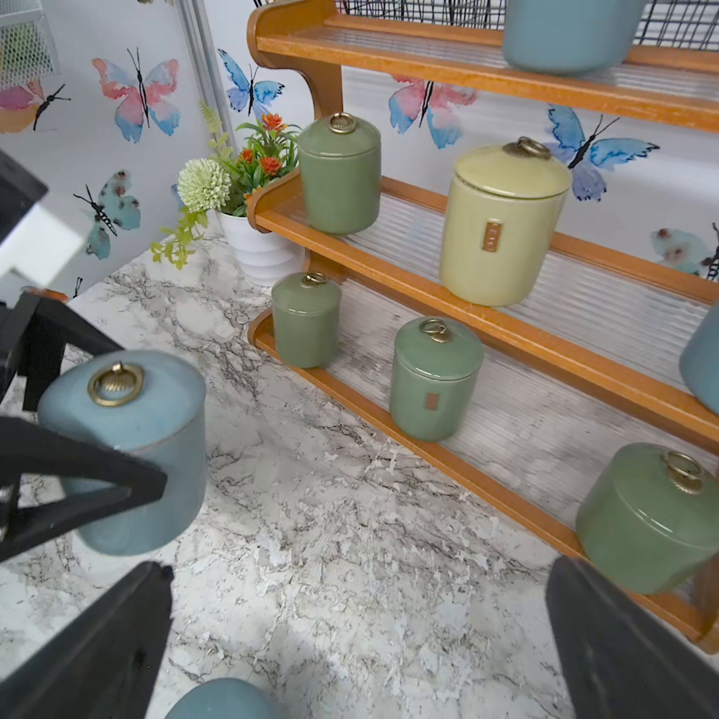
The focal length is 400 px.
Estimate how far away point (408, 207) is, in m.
0.43
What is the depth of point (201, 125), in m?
0.76
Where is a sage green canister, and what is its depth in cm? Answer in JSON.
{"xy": [341, 166], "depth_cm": 34.0}
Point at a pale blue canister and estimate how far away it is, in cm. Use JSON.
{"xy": [564, 36], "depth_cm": 22.4}
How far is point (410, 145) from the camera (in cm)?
61.2
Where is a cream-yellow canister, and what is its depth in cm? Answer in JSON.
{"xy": [508, 183], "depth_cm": 25.8}
